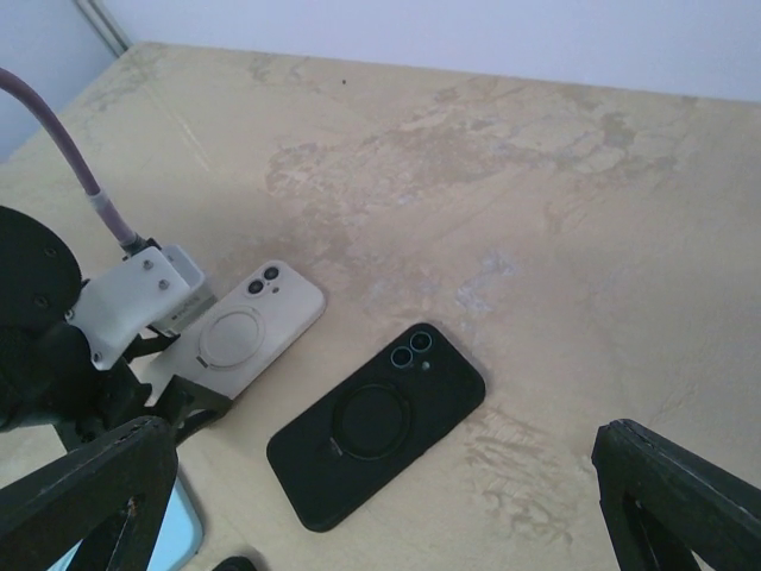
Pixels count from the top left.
Query: What would you say the width of the black case @ (369, 428) is? A rough figure will do.
Result: 7 centimetres
Query: Work out how long the black case @ (369, 428) is. A rough figure will do.
Result: 15 centimetres
Query: Depth reading at the light blue case @ (181, 534)? A rough figure will do.
Result: 31 centimetres
